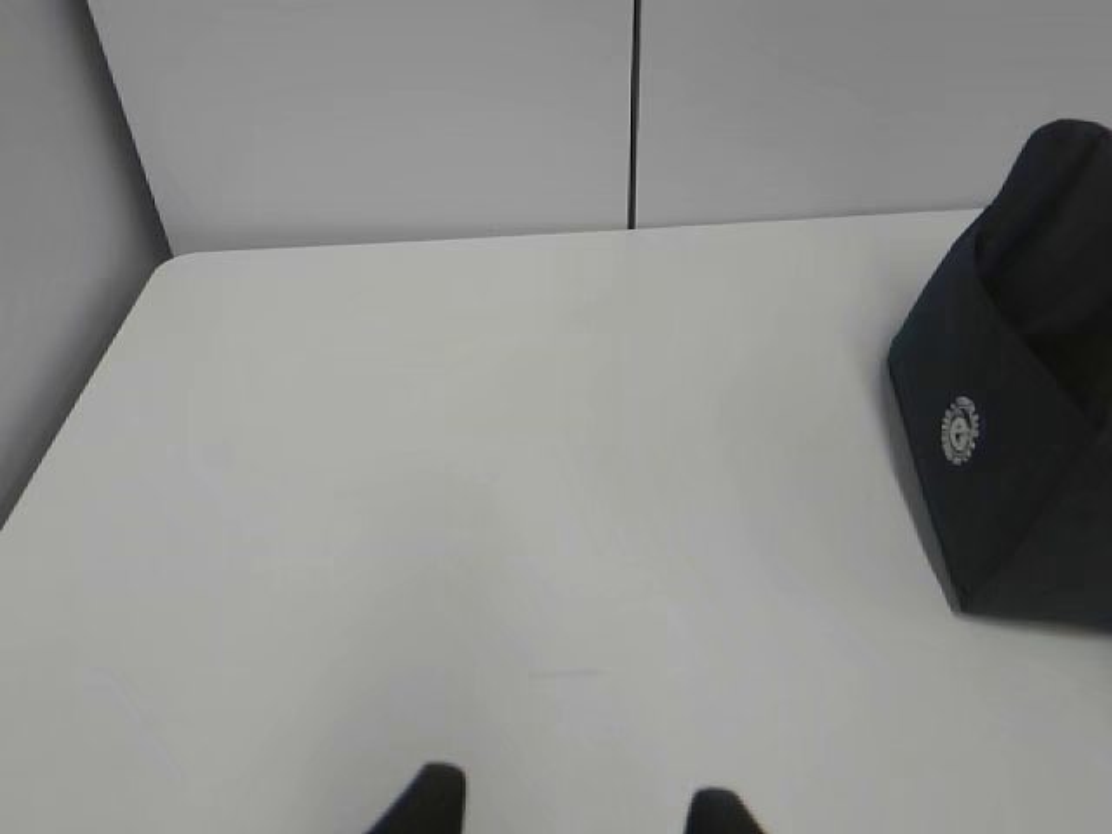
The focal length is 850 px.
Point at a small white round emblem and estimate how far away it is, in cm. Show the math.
Position in the image: (959, 421)
Endpoints: (961, 397), (961, 464)
Apparent size = 464 − 397 = 67 px
Real size ≈ 3.4 cm
Distance from the camera = focal length × real size ÷ apparent size = 850 × 3.4 ÷ 67 = 43.1 cm
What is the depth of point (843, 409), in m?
0.537
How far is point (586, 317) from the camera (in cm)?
61.9
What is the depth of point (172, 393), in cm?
55.8
